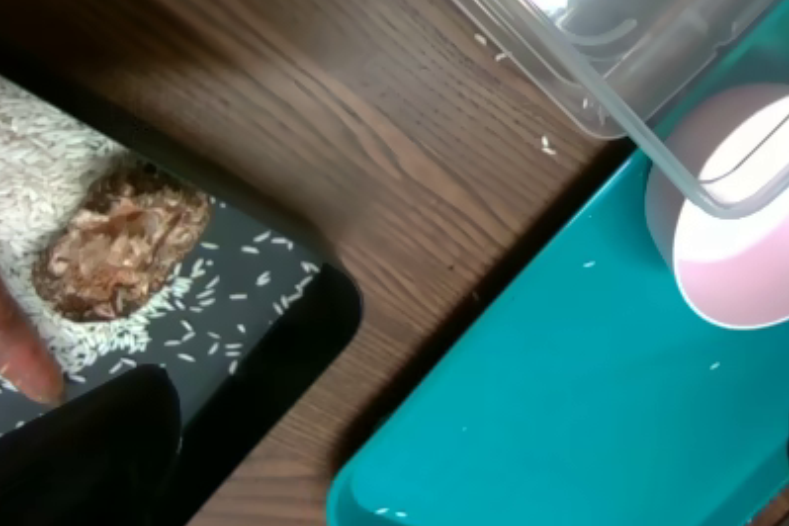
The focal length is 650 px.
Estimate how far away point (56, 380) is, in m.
0.25
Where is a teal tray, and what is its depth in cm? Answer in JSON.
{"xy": [592, 418], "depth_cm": 37.1}
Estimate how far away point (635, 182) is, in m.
0.31
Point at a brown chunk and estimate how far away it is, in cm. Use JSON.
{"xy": [131, 234], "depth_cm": 21.8}
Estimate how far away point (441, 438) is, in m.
0.34
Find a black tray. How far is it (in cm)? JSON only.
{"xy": [236, 406], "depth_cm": 27.5}
